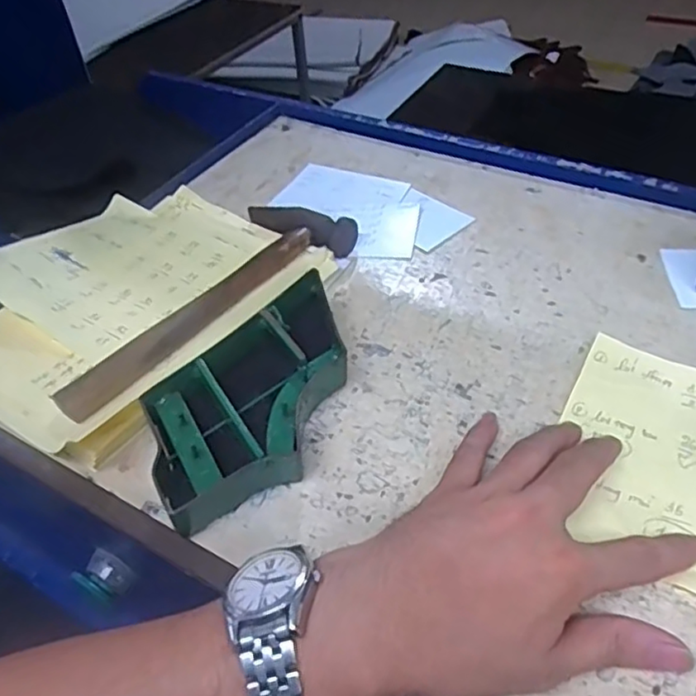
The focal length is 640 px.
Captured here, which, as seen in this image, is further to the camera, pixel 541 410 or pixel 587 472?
pixel 541 410

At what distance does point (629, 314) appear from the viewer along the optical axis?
0.44 metres

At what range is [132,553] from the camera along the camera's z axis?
39.8 cm

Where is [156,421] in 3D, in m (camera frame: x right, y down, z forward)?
(-0.108, 0.041, 0.360)

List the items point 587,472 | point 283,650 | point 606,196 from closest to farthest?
1. point 283,650
2. point 587,472
3. point 606,196

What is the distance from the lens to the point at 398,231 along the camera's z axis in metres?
0.52

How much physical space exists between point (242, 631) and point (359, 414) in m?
0.17

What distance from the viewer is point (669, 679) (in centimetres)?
27.7

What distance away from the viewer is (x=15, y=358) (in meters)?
0.42

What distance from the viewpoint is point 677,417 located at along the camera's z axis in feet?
1.22

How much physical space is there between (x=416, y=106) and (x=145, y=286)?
1.67 m

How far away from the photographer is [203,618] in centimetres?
25.8

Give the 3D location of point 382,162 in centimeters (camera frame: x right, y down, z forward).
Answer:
(3.2, -17.5, 60.2)

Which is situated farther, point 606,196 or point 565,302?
point 606,196

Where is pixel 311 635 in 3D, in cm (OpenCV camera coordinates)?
(-1.4, 11.0, 24.4)

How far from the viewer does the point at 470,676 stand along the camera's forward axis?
9.97 inches

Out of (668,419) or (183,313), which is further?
(183,313)

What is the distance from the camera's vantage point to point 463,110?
6.088 feet

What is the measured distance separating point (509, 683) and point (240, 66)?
2.32m

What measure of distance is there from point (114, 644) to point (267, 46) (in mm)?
2408

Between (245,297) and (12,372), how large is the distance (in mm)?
159

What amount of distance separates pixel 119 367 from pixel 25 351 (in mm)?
73

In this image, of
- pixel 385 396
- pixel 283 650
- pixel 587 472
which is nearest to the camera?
pixel 283 650
